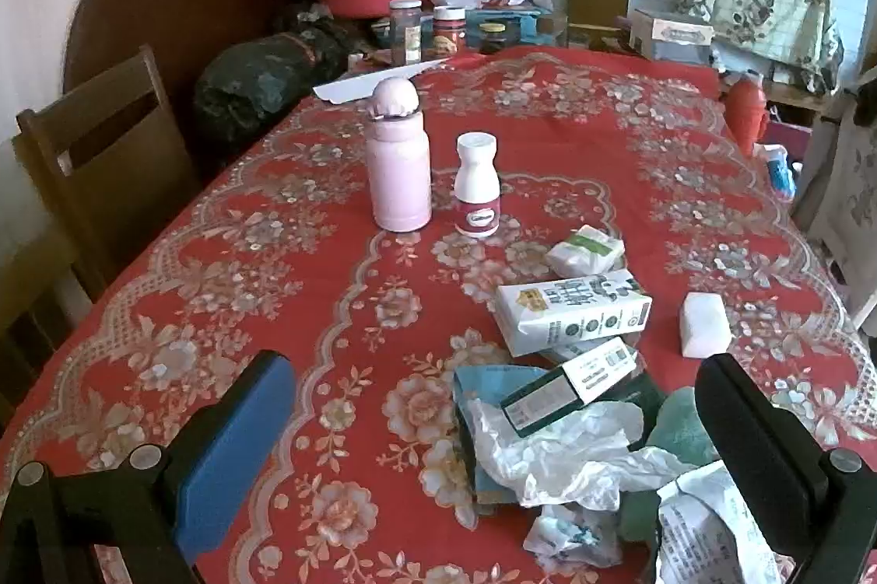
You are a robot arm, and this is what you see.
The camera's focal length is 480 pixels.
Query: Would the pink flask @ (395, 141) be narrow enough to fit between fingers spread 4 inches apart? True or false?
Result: True.
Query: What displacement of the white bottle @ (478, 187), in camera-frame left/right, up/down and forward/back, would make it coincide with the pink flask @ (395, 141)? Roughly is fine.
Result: 3 inches to the left, then 2 inches up, then 1 inch back.
